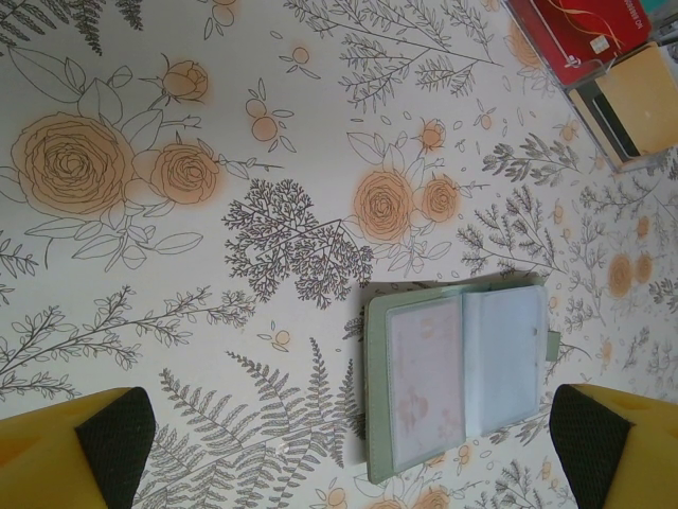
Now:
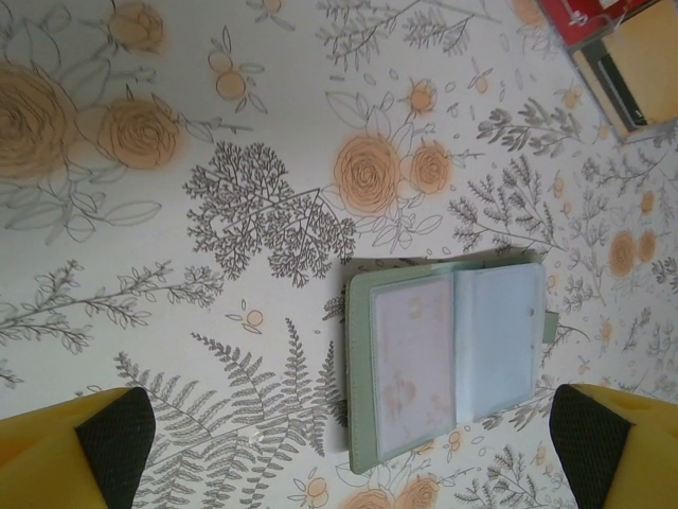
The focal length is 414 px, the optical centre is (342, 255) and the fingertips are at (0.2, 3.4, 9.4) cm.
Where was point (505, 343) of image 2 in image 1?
[511, 360]
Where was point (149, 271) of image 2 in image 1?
[191, 295]
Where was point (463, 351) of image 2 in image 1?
[472, 369]
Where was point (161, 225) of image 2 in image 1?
[202, 253]
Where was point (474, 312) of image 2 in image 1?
[481, 332]
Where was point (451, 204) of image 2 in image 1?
[459, 231]
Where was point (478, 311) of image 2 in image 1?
[485, 330]
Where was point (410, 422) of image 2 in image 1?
[423, 435]
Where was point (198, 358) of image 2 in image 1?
[232, 374]
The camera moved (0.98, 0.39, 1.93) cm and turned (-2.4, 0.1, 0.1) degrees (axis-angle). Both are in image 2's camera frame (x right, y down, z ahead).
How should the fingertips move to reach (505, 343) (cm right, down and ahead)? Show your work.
Match in image 1: (511, 360)
Lens distortion: small
Corrected for the turn = (511, 360) rotated by (2.4, -0.1, -0.1) degrees = (509, 341)
Shift in x = 509 - 505 = 4 px, too small to triangulate
Depth ≈ 26.0 cm
Right of the camera = (x - centre x) * depth / focal length = (505 - 342) * 26.0 / 414 = 10.2 cm
Down from the camera = (y - centre y) * depth / focal length = (343 - 255) * 26.0 / 414 = 5.5 cm
Offset = (right, down, depth) - fingertips = (10.2, 5.5, 26.0) - (0.2, 3.4, 9.4) = (10.0, 2.1, 16.6) cm
Between the fingers? no
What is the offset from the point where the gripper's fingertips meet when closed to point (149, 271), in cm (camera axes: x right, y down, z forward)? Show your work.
Match in image 1: (191, 295)
Lens distortion: small
Corrected for the turn = (191, 295) rotated by (2.4, -0.1, -0.1) degrees = (191, 278)
Shift in x = 191 - 149 = 42 px
Pixels from centre = 191 - 342 = -151 px
Depth = (focal length * move right - pixels from centre * move ahead) / shift = (414 * 0.98 - (-151) * 1.93) / 42 = (405.72 - (-291.43)) / 42 = 697.15 / 42 = 16.6 cm
Right of the camera = (x - centre x) * depth / focal length = (149 - 342) * 16.6 / 414 = -7.7 cm
Down from the camera = (y - centre y) * depth / focal length = (271 - 255) * 16.6 / 414 = 0.6 cm
Offset = (right, down, depth) - fingertips = (-7.7, 0.6, 16.6) - (0.2, 3.4, 9.4) = (-7.9, -2.8, 7.2) cm
Between the fingers? no
